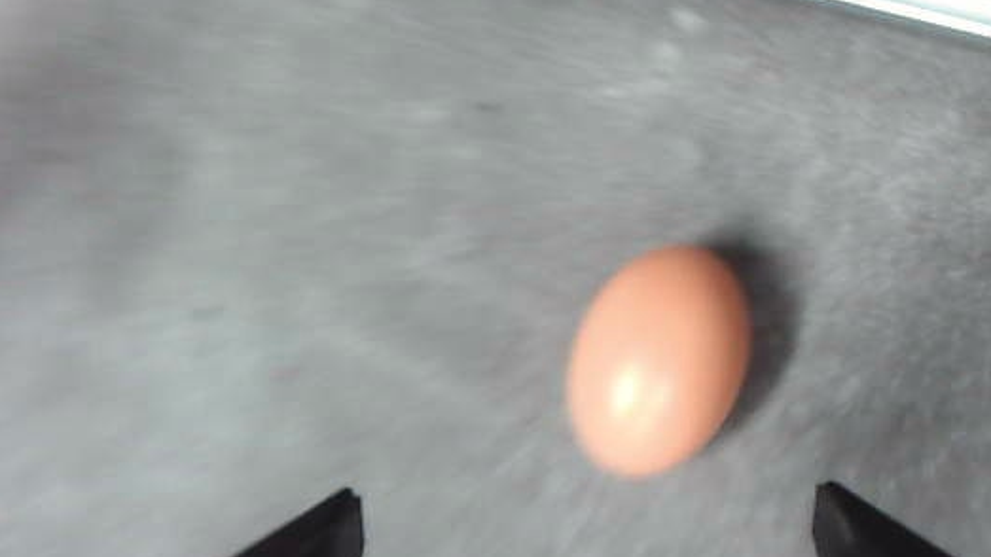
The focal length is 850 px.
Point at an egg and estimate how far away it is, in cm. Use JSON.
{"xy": [658, 359], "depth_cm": 20.1}
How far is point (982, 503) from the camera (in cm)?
20.6
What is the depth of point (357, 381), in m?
0.276
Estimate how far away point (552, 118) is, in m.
0.273
